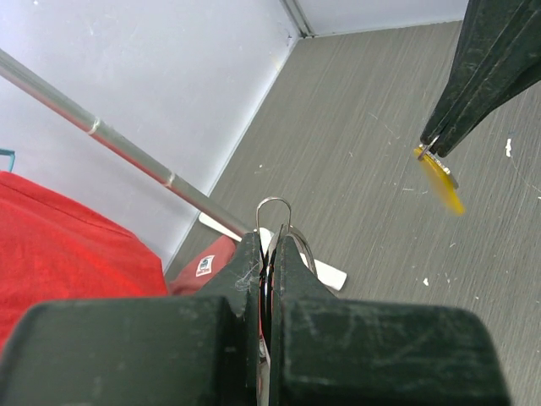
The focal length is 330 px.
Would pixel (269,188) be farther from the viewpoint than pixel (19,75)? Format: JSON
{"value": true}
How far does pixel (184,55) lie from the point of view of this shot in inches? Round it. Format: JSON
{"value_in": 28}
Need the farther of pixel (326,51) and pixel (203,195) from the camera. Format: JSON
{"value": "pixel (326,51)"}
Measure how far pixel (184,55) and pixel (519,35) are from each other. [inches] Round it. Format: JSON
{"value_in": 28}
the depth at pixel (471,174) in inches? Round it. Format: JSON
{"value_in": 19}
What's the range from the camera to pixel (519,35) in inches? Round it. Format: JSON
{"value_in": 4}
